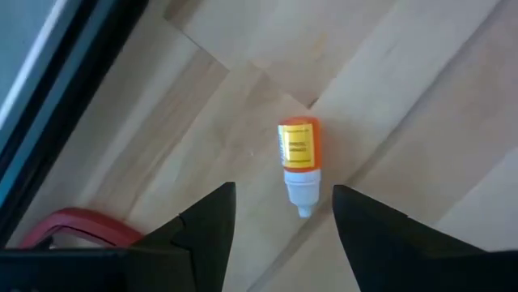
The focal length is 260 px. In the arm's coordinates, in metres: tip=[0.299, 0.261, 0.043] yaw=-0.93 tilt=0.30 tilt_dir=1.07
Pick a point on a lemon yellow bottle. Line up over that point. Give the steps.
Lemon yellow bottle: pixel (299, 128)
Where the gripper would land: (287, 185)
Error right in the image ≈ 0.006 m
Error up in the image ≈ 0.027 m
Image right, in the arm's axes = (cos(yaw), sin(yaw)) = (cos(-0.93), sin(-0.93)) = (0.598, -0.802)
Image up, in the arm's axes = (-sin(yaw), cos(yaw)) = (0.802, 0.598)
Move = error right × image right + error up × image up = 0.006 × (0.598, -0.802) + 0.027 × (0.802, 0.598) = (0.025, 0.011) m
Goal = tip + move = (0.299, 0.261) + (0.025, 0.011) = (0.324, 0.272) m
Length of the move = √(0.025² + 0.011²) = 0.027 m
Lined up before moving (within 0.02 m)? 0.027 ≥ 0.02, so no
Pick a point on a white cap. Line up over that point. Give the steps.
White cap: pixel (303, 182)
Where the gripper would land: (287, 185)
Error right in the image ≈ 0.008 m
Error up in the image ≈ 0.002 m
Image right, in the arm's axes = (cos(yaw), sin(yaw)) = (cos(-0.93), sin(-0.93)) = (0.598, -0.802)
Image up, in the arm's axes = (-sin(yaw), cos(yaw)) = (0.802, 0.598)
Move = error right × image right + error up × image up = 0.008 × (0.598, -0.802) + 0.002 × (0.802, 0.598) = (0.006, -0.005) m
Goal = tip + move = (0.299, 0.261) + (0.006, -0.005) = (0.305, 0.256) m
Length of the move = √(0.006² + (-0.005)²) = 0.008 m
Lined up before moving (within 0.02 m)? 0.008 < 0.02, so yes
